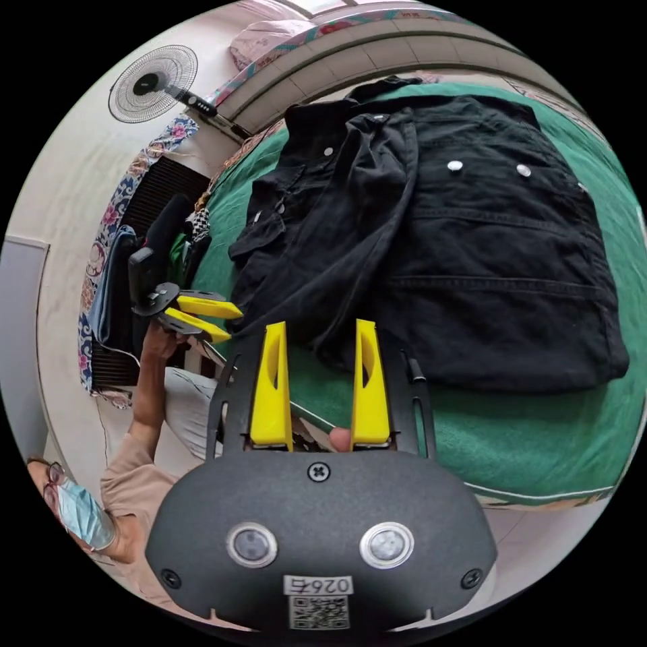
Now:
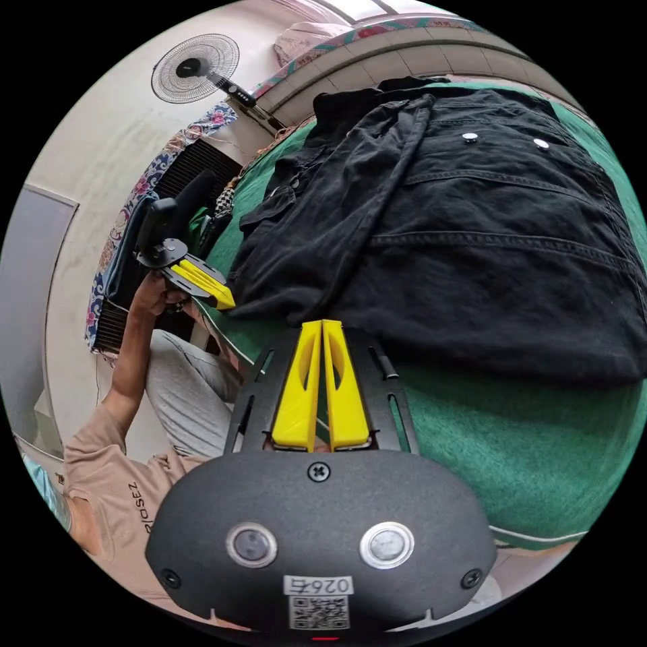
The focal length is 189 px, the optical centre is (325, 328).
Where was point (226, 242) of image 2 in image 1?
[212, 268]
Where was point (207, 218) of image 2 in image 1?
[187, 244]
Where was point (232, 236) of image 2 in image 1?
[218, 263]
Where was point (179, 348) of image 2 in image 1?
[189, 381]
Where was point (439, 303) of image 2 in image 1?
[434, 340]
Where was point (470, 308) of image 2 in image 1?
[457, 343]
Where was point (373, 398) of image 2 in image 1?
moved
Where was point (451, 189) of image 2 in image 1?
[439, 232]
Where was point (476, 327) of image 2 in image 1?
[462, 357]
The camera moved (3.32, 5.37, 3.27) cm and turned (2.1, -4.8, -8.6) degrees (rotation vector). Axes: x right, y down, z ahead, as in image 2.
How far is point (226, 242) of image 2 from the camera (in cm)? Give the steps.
Match in image 1: (212, 268)
Lens distortion: too large to triangulate
Depth by eye ≈ 51.3 cm
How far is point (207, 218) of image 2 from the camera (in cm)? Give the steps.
Match in image 1: (187, 244)
Lens distortion: too large to triangulate
Depth by eye ≈ 52.6 cm
